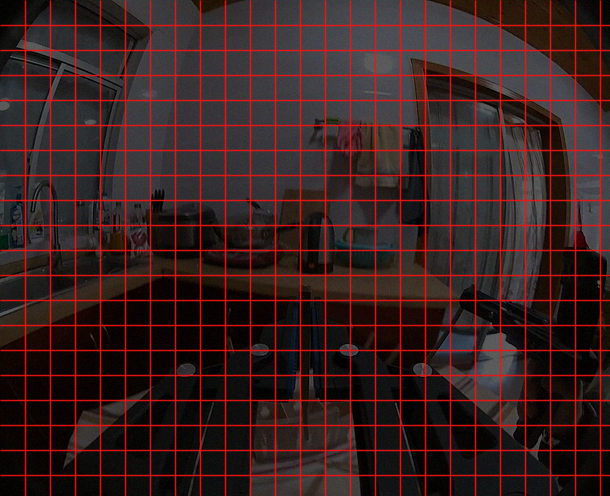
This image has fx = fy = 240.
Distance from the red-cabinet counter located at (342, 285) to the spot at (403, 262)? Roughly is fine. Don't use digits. Forty-two centimetres.
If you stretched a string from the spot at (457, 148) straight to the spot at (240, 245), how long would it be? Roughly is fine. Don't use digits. One hundred fifty centimetres.
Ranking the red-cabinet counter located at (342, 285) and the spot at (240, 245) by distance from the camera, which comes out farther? The spot at (240, 245).
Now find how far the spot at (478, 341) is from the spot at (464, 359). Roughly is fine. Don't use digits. Eighteen centimetres.
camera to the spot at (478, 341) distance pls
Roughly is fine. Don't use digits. One hundred thirty-three centimetres.
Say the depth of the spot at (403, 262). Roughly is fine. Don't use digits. One hundred three centimetres.
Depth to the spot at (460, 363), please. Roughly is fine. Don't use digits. One hundred thirty-five centimetres.
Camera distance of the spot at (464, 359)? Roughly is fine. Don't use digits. One hundred thirty-seven centimetres.
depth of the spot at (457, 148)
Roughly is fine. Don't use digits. One hundred twenty-six centimetres.
